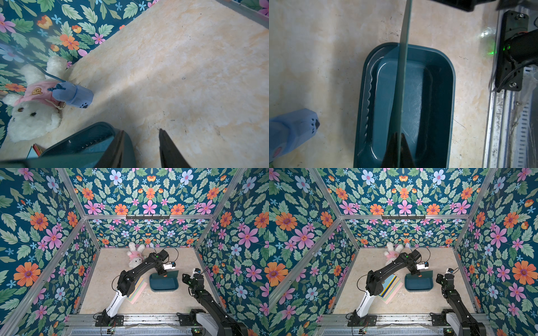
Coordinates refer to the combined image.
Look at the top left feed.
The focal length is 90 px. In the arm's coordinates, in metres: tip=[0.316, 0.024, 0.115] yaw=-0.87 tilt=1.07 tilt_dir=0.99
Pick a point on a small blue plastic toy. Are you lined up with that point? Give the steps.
Small blue plastic toy: pixel (73, 94)
Spot straight below the gripper: (166, 138)
Offset right in the image: about -0.234 m
Offset up in the image: about 0.103 m
Image right, in the arm's axes = (cos(yaw), sin(yaw)) = (cos(-0.87), sin(-0.87)) = (0.645, -0.764)
Image up, in the arm's axes = (-sin(yaw), cos(yaw)) = (0.764, 0.645)
Move = offset right * image right + offset up * image up = -0.234 * (0.645, -0.764) + 0.103 * (0.764, 0.645) = (-0.072, 0.245) m
Goal = tip + move = (0.316, 0.024) + (-0.072, 0.245) = (0.244, 0.269) m
Length of the move = sqrt((-0.072)^2 + 0.245^2) = 0.255 m
Lined up (within 0.02 m)? 0.255 >= 0.02, so no
